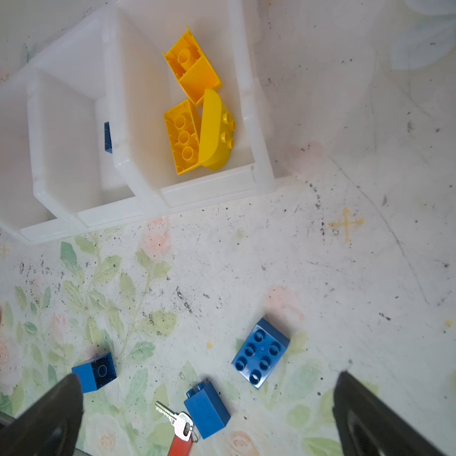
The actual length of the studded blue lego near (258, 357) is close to 0.051 m.
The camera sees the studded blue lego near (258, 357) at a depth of 0.230 m.
